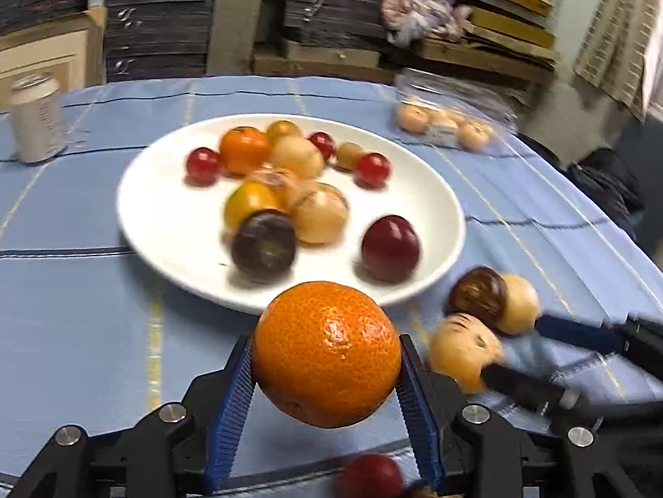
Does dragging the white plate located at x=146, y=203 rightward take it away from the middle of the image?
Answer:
no
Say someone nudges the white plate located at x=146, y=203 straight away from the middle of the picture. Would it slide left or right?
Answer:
left
